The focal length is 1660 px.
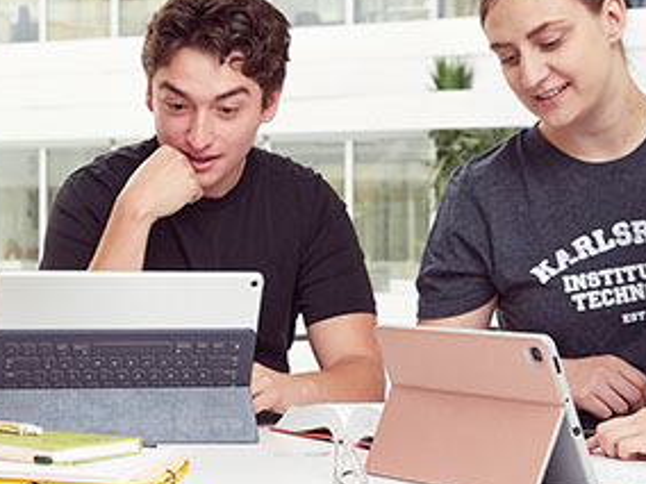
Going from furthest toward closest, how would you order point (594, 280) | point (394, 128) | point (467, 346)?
1. point (394, 128)
2. point (594, 280)
3. point (467, 346)

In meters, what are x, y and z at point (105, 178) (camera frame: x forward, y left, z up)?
(2.56, 0.34, 0.10)

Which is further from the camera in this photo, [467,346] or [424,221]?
[424,221]

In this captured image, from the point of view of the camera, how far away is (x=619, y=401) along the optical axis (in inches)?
83.0

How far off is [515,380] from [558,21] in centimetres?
82

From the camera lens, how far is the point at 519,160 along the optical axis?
2.43m

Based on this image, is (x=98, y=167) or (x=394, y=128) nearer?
(x=98, y=167)

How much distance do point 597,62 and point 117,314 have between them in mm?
788

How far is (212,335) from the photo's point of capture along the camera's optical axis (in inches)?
77.1

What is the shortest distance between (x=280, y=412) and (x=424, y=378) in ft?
2.01

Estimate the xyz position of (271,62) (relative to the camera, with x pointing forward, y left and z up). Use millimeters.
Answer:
(2492, 78, 267)

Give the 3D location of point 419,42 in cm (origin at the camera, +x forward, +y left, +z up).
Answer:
(1351, -75, 159)

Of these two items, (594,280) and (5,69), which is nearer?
(594,280)

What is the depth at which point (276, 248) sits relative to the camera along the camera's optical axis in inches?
100

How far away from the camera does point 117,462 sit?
64.6 inches

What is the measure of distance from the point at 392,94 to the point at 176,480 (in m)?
12.0

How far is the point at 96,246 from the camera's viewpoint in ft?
8.39

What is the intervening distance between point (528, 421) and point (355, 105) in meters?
12.1

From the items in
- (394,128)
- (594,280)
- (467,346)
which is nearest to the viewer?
(467,346)

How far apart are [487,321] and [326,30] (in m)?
11.5

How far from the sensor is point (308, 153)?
14.0 m

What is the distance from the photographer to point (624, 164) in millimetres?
2371

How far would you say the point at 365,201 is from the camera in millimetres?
13813
